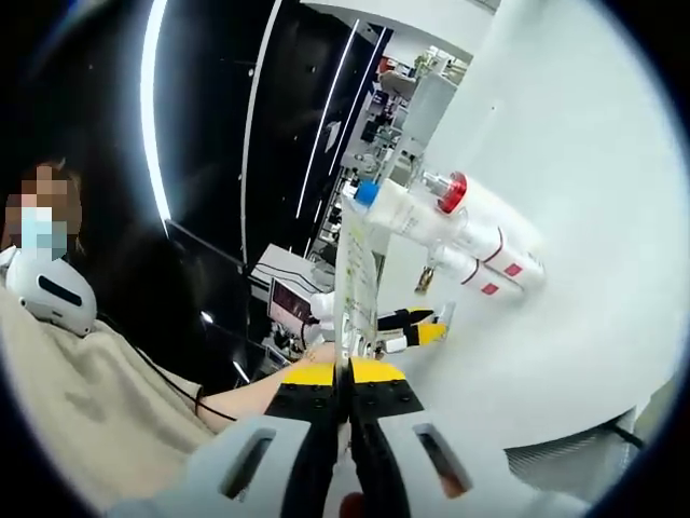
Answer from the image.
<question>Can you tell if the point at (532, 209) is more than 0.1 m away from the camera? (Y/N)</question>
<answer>Y</answer>
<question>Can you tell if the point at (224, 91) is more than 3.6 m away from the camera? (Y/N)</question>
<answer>N</answer>
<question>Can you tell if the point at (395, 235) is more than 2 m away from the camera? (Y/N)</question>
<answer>N</answer>
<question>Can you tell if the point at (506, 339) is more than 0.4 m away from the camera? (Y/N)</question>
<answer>N</answer>
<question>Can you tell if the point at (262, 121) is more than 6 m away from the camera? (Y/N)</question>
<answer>N</answer>
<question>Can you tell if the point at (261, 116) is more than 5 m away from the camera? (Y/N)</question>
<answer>N</answer>
